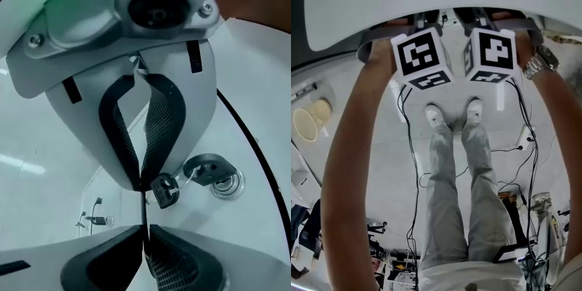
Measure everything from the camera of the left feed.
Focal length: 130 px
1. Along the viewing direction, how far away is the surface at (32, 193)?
0.463 m
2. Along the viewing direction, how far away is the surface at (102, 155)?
0.107 m
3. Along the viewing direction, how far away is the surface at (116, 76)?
0.078 m
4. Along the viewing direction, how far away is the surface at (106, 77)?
0.077 m
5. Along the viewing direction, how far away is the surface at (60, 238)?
0.415 m
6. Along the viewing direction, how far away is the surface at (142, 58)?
0.073 m
